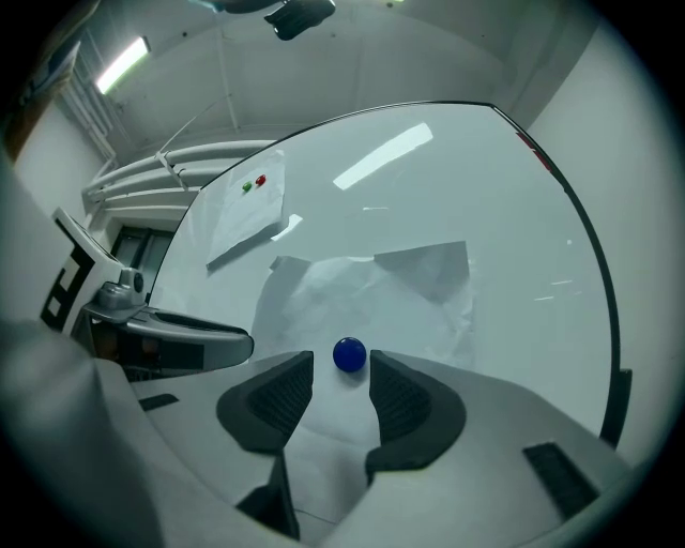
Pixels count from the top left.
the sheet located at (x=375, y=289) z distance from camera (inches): 6
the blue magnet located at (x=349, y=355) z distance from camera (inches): 5
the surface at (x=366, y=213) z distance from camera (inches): 7
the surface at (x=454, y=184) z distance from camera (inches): 6
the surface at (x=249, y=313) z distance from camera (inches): 7
